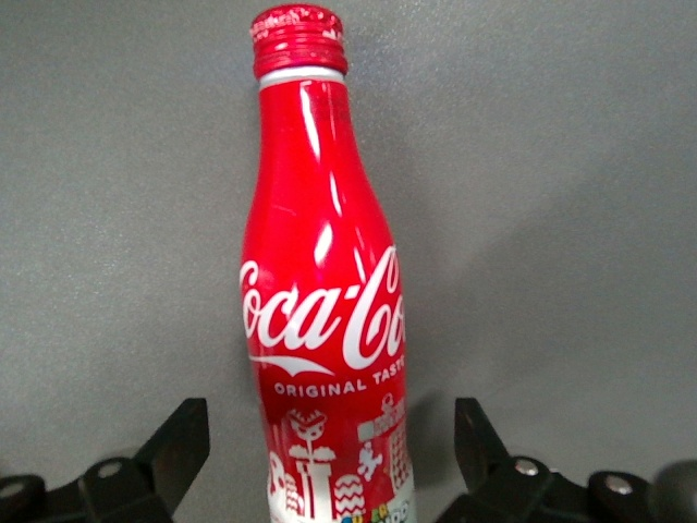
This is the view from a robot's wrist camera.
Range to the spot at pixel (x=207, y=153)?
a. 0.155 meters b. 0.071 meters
a
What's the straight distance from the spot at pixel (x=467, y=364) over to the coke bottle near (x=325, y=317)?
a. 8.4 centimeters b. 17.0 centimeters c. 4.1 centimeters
a
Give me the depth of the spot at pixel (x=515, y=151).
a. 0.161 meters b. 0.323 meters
a
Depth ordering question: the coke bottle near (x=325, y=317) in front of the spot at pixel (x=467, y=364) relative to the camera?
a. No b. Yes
b
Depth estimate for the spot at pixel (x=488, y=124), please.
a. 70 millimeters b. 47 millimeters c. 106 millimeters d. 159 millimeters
d
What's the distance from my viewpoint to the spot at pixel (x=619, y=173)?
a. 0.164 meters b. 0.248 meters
a
